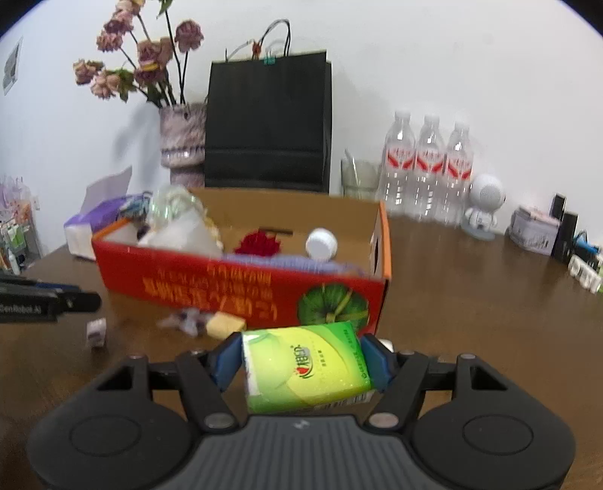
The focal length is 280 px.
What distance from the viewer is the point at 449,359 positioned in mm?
223

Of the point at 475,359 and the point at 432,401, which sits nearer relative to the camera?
the point at 475,359

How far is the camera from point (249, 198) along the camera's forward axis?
0.44 m

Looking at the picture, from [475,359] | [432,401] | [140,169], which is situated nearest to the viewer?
[475,359]

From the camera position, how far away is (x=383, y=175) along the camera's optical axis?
53.4 centimetres

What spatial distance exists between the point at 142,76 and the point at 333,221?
19.26 inches

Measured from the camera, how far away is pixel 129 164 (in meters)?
0.73

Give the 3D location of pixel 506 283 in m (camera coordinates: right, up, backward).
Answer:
(0.307, -0.018, -0.342)

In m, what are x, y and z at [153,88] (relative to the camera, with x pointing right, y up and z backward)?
(-0.352, 0.431, -0.483)

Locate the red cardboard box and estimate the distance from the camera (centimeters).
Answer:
(241, 279), 22.7 centimeters

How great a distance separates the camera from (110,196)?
0.40m

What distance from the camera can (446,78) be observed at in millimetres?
430

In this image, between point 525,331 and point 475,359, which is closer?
point 475,359

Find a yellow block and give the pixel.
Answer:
(226, 324)

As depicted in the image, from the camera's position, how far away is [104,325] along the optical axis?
24.3cm

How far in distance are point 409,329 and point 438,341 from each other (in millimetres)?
32

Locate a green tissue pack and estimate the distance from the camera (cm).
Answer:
(305, 366), 12.3 cm

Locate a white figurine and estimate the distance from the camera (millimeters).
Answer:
[484, 205], 482 millimeters

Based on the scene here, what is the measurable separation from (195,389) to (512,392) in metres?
0.09

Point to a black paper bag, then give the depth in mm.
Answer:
[268,121], 479 mm

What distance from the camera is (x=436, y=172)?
0.49 metres

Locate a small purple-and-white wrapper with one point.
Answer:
(96, 332)

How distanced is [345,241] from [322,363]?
0.32 m
